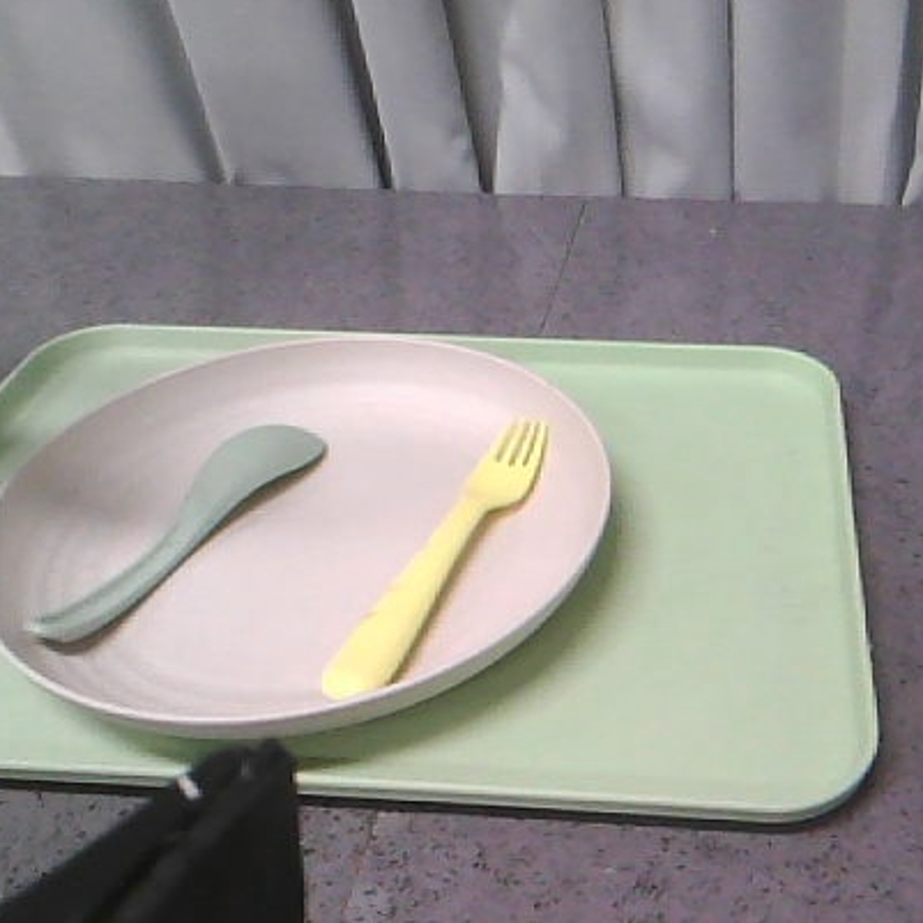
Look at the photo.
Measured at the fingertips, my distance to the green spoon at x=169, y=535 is 36.8 cm.
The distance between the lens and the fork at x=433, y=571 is 41.5 cm.
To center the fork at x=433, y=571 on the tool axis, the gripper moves 7.6 cm left and 9.6 cm down.
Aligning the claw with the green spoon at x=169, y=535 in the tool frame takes 18.1 cm left and 9.2 cm down.
